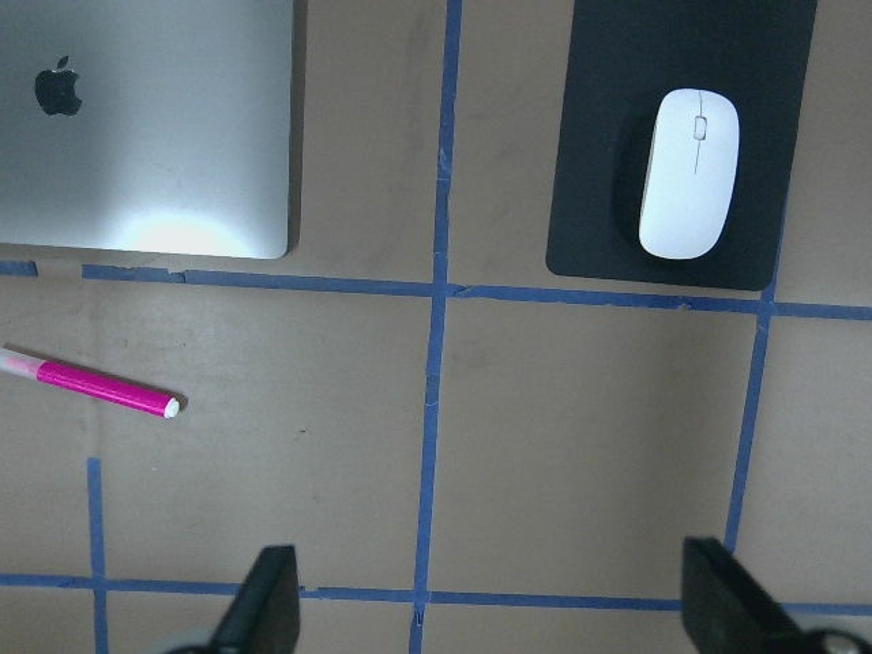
The lateral correction needed for the mouse near (695, 142) is to the right.
Ignoring sideways offset, the mouse near (695, 142) is ahead of the fingertips along the gripper's pointing direction by 269 millimetres.
Per the wrist feed, pointing the jaws at the mouse near (695, 142) needs a move up.
